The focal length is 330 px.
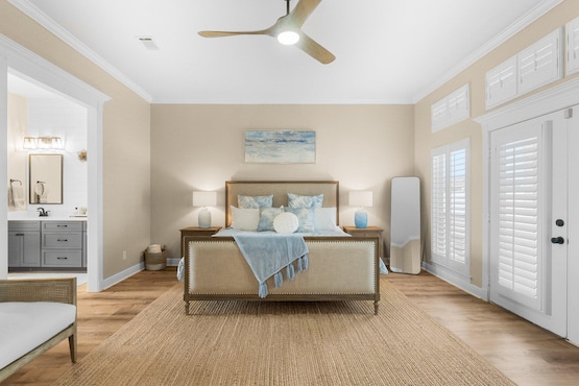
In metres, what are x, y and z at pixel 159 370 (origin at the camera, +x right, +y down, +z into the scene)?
(-0.88, 1.20, 2.19)

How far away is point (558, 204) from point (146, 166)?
5416 mm

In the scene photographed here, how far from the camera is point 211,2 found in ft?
9.66

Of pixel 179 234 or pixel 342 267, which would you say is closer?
pixel 342 267

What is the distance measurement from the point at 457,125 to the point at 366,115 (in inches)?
66.2

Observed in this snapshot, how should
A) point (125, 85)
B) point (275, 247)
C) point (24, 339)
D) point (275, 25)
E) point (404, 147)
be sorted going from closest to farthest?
point (24, 339) < point (275, 25) < point (275, 247) < point (125, 85) < point (404, 147)

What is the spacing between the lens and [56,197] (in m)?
5.44

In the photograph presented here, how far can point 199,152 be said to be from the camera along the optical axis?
577 cm

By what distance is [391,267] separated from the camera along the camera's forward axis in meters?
5.33

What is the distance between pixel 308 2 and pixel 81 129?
15.8 feet

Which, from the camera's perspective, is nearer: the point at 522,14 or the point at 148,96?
the point at 522,14

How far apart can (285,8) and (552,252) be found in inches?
124

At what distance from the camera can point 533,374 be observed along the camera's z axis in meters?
2.22

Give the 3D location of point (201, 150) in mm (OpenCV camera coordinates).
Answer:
(-1523, -727, 5768)

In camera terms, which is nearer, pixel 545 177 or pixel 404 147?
pixel 545 177

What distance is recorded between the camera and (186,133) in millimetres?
5760

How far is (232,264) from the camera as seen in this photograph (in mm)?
3233

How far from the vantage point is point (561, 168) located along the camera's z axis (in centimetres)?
282

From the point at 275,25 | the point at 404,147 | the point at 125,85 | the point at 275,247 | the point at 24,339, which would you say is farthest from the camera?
the point at 404,147

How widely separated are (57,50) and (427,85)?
15.7 feet

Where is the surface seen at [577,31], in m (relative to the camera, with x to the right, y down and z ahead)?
(2.24, -1.25, 2.72)

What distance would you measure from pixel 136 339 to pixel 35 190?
13.8 ft

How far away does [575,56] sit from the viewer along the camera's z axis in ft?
8.97
